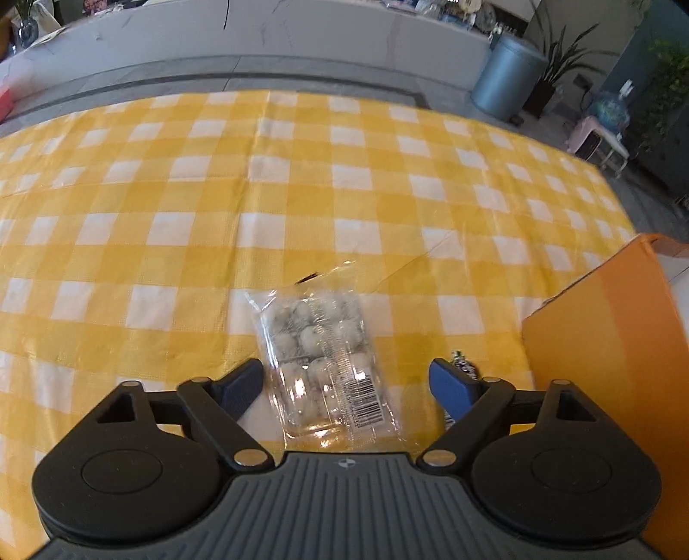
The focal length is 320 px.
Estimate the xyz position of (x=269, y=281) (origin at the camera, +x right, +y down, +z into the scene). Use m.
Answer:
(-0.043, -0.003, 0.176)

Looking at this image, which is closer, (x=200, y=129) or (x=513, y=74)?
(x=200, y=129)

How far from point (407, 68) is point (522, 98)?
1.740 ft

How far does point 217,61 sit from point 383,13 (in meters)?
0.700

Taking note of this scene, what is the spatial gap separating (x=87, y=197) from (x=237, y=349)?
17.1 centimetres

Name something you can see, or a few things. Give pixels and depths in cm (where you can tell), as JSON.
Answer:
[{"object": "checked worktop", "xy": [302, 194], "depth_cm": 21.0}, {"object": "small dark wrapper", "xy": [463, 366]}, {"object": "box wall", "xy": [603, 345], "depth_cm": 12.7}]

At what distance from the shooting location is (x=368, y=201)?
21.9 cm

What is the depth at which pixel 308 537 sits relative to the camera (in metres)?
0.042

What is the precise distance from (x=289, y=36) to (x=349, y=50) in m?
0.259

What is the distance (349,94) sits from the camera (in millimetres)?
1006

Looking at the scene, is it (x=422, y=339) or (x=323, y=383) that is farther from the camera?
(x=422, y=339)

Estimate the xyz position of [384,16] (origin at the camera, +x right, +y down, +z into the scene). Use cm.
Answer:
(15.4, -107.9, 94.2)

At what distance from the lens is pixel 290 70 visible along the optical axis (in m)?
1.032

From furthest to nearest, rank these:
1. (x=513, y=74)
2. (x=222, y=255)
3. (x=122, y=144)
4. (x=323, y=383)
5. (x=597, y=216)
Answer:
(x=513, y=74) > (x=597, y=216) > (x=122, y=144) > (x=222, y=255) > (x=323, y=383)

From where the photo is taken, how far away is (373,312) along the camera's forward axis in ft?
0.592

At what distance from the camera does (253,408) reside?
14.3cm

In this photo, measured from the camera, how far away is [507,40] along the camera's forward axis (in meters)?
0.898

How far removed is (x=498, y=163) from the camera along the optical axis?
0.936 ft
